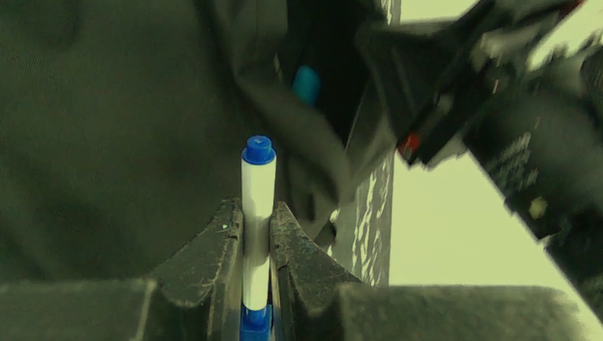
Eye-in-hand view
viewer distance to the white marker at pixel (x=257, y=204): 0.129 metres.
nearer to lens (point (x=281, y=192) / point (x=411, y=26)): Point (x=411, y=26).
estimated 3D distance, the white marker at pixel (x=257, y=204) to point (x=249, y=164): 0.014 metres.
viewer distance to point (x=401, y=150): 0.222 metres.
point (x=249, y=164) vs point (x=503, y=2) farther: Point (x=503, y=2).
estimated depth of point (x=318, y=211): 0.294 metres.
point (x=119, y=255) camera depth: 0.209 metres.
